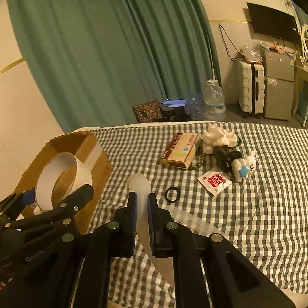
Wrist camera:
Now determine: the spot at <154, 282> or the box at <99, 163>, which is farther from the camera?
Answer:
The box at <99, 163>
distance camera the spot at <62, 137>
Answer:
0.38m
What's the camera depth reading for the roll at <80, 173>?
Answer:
0.14m
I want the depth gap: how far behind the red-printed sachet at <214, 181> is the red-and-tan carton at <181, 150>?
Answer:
0.05m
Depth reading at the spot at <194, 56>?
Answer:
1.47m
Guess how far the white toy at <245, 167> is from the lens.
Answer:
0.26m
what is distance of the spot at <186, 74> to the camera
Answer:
1.68m
